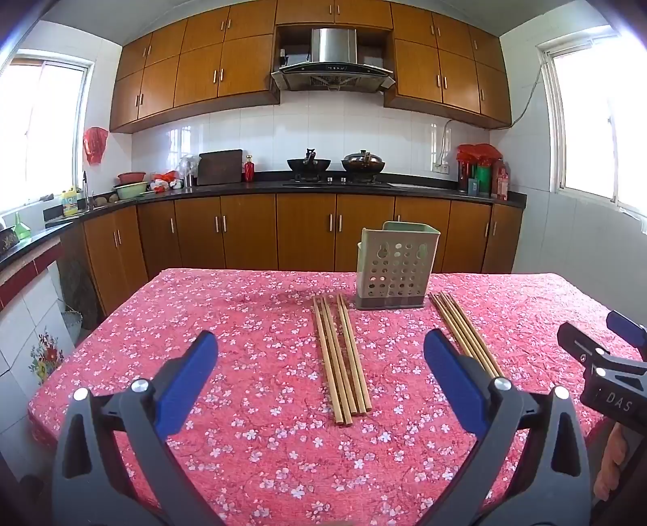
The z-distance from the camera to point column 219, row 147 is 73 inches.
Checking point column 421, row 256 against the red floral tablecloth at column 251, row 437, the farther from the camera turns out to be point column 421, row 256.
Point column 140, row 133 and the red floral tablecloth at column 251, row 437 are 110 inches apart.
